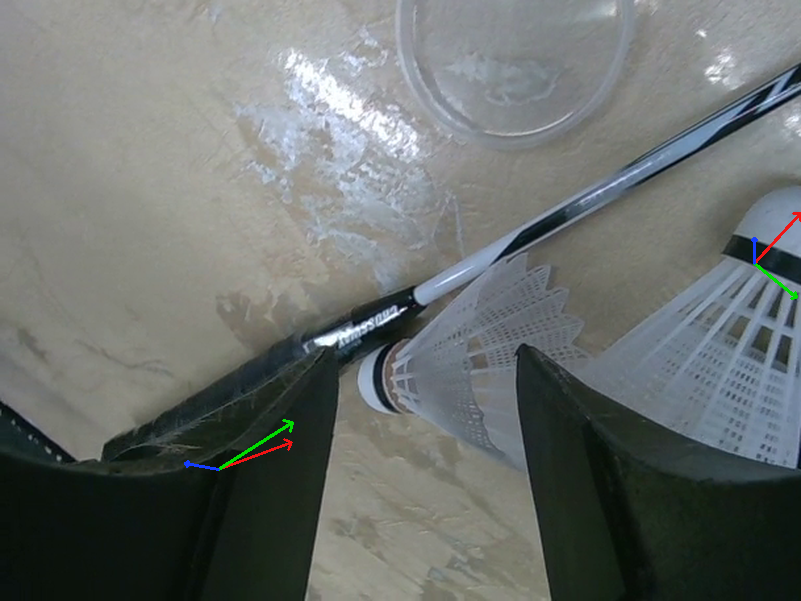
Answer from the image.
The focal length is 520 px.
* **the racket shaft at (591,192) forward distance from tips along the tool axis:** 3.4 centimeters
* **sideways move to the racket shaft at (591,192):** 4.7 centimeters right
